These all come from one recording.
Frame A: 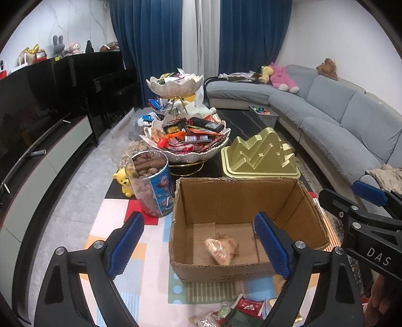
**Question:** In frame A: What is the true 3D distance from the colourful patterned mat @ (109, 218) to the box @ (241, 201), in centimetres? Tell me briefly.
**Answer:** Around 34.7cm, point to point.

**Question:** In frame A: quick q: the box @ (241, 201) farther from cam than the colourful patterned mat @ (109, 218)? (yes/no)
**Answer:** No.

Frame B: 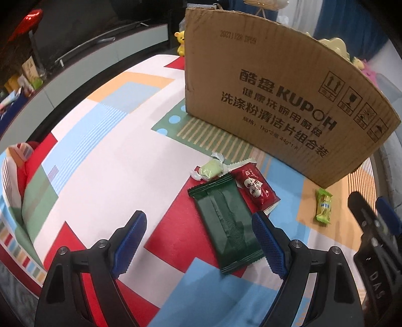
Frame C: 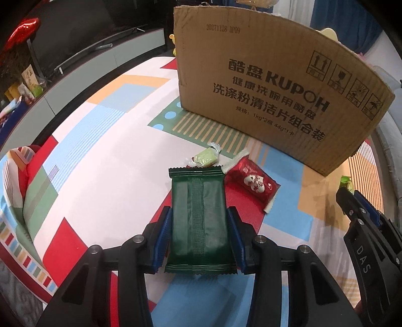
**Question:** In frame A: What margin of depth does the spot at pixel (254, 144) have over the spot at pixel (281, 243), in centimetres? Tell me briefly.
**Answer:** I'd say 26.2cm.

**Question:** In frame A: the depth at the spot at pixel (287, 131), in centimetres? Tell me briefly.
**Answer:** Roughly 147.9cm from the viewpoint.

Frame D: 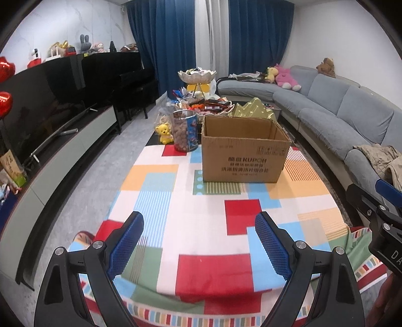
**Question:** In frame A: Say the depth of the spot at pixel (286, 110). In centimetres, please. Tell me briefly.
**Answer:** About 125.7cm from the camera.

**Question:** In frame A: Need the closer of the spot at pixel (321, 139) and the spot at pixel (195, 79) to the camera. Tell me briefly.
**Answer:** The spot at pixel (195, 79).

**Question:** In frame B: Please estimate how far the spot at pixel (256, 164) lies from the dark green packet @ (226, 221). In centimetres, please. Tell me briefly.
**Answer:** Just about 8.4cm.

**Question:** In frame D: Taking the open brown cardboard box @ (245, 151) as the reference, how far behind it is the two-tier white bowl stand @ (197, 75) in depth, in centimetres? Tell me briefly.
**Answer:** Around 24.5cm deeper.

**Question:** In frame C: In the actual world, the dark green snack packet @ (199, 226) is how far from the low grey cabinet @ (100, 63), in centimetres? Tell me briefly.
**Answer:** I'd say 132.9cm.

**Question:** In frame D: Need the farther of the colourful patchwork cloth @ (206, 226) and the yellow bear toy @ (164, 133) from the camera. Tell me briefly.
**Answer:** The yellow bear toy, it's more distant.

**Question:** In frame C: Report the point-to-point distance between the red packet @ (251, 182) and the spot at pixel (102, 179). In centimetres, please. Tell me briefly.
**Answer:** About 17.0cm apart.

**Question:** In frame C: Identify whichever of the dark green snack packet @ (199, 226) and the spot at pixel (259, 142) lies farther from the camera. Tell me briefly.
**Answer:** I'd go with the spot at pixel (259, 142).

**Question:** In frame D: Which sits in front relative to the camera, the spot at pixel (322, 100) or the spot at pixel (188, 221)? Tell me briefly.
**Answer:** It's the spot at pixel (188, 221).

